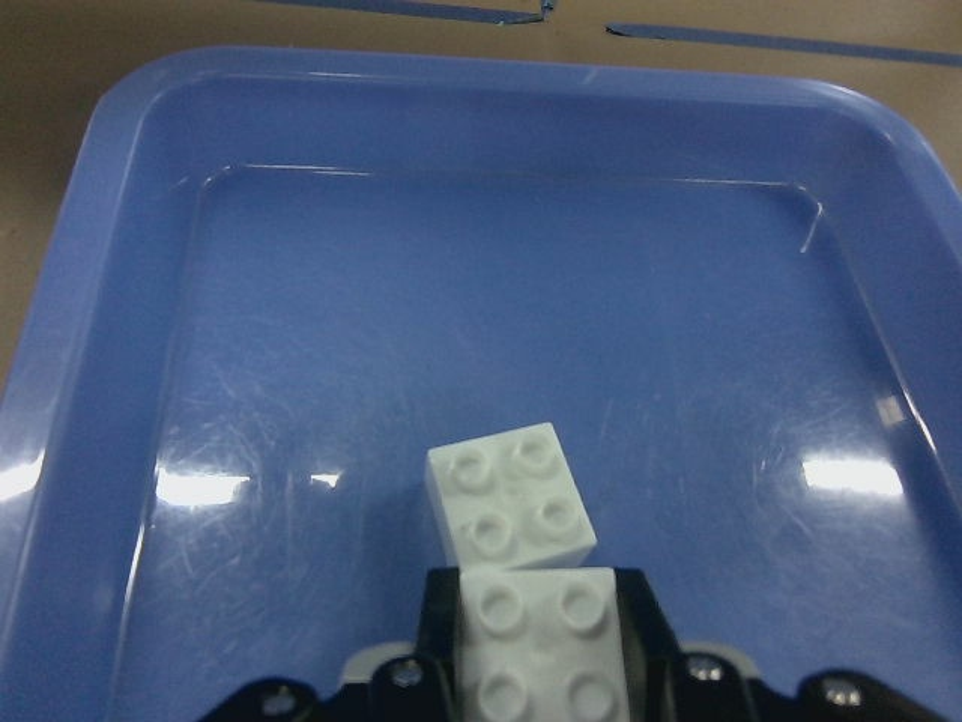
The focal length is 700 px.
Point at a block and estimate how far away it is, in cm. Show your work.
Pixel: (505, 500)
Edge pixels: (438, 522), (576, 490)
Size in pixels = √((576 - 438)² + (522 - 490)²) = 142 px
Physical size ≈ 3.3 cm
Depth = focal length · physical size / size in pixels = 700 · 3.3 / 142 = 16.3 cm
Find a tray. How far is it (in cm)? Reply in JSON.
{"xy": [328, 266], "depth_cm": 21.8}
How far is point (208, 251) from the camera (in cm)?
21.5
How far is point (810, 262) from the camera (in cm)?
24.2
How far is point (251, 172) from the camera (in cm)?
23.4
